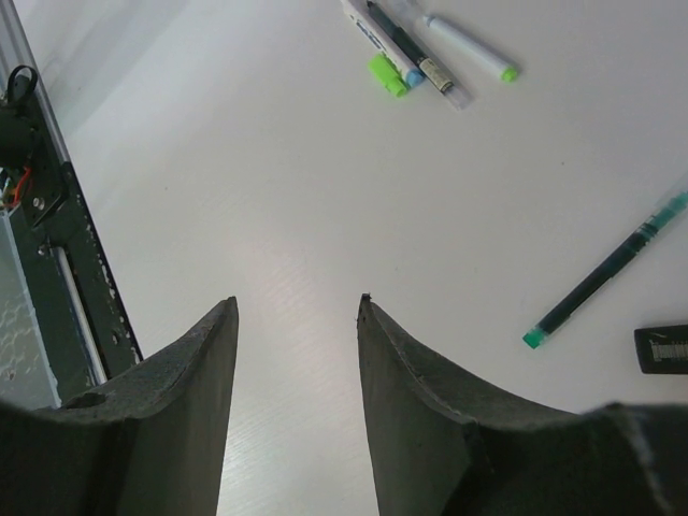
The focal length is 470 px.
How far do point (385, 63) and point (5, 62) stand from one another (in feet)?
1.791

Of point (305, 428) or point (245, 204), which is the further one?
point (245, 204)

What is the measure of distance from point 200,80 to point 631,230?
1.200ft

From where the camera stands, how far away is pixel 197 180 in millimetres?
414

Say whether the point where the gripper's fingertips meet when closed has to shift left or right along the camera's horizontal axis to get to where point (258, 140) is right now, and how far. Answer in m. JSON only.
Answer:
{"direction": "left", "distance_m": 0.058}

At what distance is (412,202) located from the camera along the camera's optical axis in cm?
32.9

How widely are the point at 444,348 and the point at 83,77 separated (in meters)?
0.490

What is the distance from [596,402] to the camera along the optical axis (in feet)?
0.896

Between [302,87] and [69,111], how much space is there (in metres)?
0.313

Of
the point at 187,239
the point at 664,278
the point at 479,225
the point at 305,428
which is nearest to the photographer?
the point at 664,278

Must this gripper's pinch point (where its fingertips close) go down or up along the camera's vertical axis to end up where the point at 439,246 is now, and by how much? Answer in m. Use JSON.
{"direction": "up", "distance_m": 0.024}

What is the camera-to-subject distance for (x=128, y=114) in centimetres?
46.3

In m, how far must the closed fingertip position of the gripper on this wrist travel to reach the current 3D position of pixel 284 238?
0.225

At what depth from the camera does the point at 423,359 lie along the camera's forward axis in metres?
0.098

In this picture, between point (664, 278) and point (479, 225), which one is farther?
point (479, 225)

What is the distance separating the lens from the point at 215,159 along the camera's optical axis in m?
0.407

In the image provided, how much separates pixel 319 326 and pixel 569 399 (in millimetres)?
166

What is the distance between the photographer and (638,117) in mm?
280

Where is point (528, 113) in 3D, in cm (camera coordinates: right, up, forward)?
(11.6, 9.2, 30.4)

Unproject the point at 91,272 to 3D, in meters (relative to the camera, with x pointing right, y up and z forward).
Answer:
(-0.263, -0.015, 0.459)

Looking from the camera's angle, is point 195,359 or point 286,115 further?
point 286,115

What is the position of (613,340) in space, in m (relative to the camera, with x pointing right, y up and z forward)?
(0.150, -0.046, 0.273)

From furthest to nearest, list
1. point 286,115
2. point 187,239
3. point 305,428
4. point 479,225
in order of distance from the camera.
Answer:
1. point 187,239
2. point 286,115
3. point 305,428
4. point 479,225

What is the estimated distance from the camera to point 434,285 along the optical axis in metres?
0.317

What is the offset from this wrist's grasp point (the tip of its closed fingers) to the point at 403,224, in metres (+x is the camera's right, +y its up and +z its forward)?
(0.056, 0.041, 0.181)

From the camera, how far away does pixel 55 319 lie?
47.3 centimetres

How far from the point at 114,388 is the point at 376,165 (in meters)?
0.288
